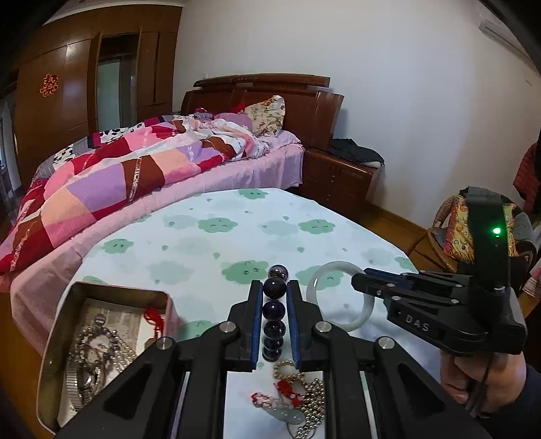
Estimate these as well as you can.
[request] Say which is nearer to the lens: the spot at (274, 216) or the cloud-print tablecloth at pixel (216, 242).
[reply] cloud-print tablecloth at pixel (216, 242)
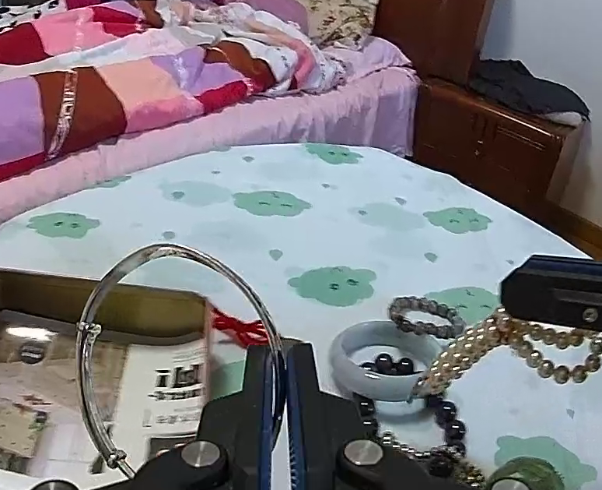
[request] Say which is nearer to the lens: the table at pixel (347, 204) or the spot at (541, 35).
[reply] table at pixel (347, 204)
